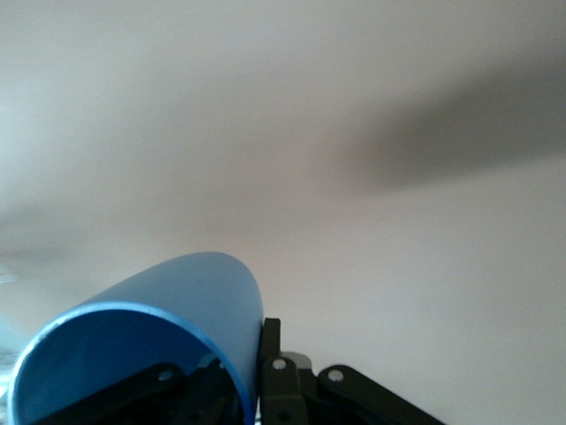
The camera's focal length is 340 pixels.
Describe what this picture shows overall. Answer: A black robotic gripper at the bottom of the view is holding a blue, cup-like object tilted on its side, with its open end facing the lower left. Behind it is a plain, pale surface with soft, blurry shadows across it.
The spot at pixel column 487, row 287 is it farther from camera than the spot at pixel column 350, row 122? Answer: yes
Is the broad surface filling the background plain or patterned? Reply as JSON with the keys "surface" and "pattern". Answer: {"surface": "background", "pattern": "plain"}
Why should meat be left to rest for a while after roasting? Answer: Resting helps the meat hold on to its juices when it is sliced.
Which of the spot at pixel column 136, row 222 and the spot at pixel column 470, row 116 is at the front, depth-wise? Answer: The spot at pixel column 470, row 116 is the nearer one.
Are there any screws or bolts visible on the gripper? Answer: Yes, a few round metal ones.
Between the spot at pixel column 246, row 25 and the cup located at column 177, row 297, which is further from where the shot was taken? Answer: The more distant is the spot at pixel column 246, row 25.
